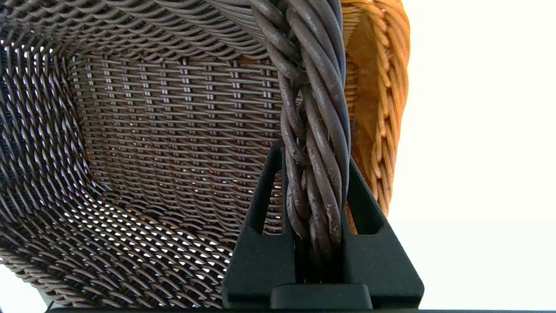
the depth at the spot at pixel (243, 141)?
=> Depth: 221 mm.
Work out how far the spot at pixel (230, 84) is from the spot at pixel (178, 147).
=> approx 76 mm
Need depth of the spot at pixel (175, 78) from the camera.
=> 224 mm or so.
